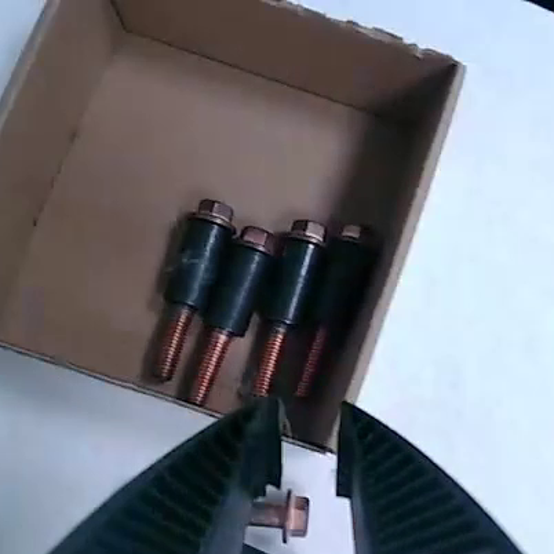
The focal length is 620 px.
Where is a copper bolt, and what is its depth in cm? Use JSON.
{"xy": [178, 320], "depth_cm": 25.0}
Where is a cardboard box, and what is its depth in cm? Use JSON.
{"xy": [141, 109], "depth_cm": 27.5}
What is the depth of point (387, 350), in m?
0.267
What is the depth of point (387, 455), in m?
0.116
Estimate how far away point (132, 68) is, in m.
0.279
